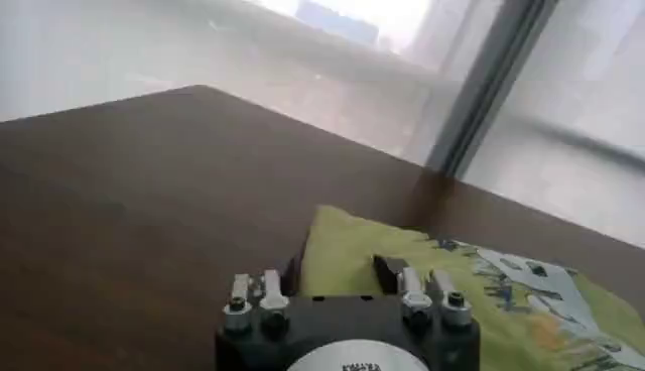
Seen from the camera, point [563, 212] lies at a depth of 67.7cm.
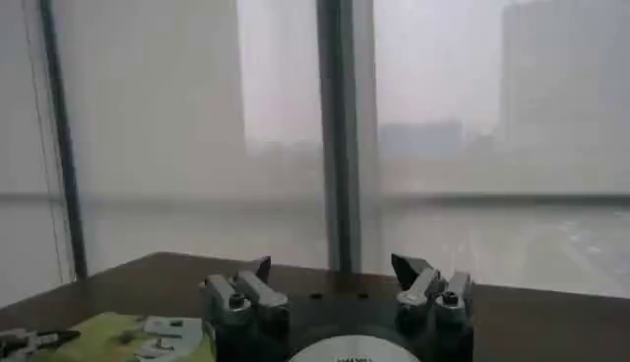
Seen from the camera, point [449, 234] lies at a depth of 49.4cm.
